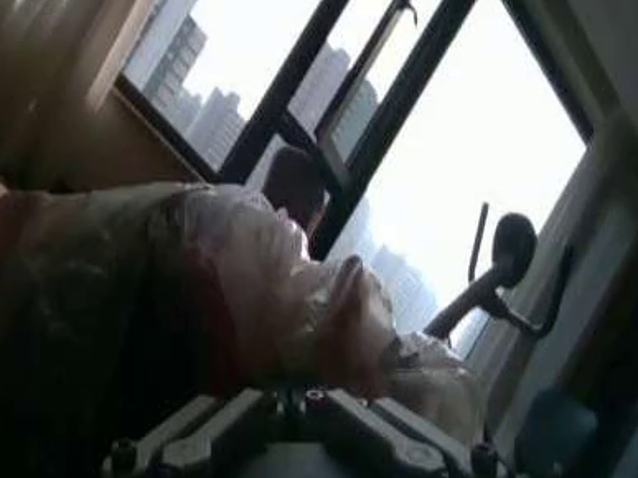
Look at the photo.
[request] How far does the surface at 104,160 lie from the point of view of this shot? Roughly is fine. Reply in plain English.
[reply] The surface at 104,160 has a depth from the camera of 232 cm.
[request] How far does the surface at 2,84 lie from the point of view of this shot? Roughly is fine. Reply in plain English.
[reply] The surface at 2,84 has a depth from the camera of 196 cm.
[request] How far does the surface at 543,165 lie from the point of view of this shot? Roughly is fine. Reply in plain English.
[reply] The surface at 543,165 has a depth from the camera of 365 cm.
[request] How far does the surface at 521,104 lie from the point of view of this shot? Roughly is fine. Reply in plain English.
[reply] The surface at 521,104 has a depth from the camera of 350 cm.
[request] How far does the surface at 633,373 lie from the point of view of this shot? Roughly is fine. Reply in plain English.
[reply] The surface at 633,373 has a depth from the camera of 358 cm.
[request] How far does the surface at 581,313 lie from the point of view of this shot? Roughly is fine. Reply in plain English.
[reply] The surface at 581,313 has a depth from the camera of 377 cm.
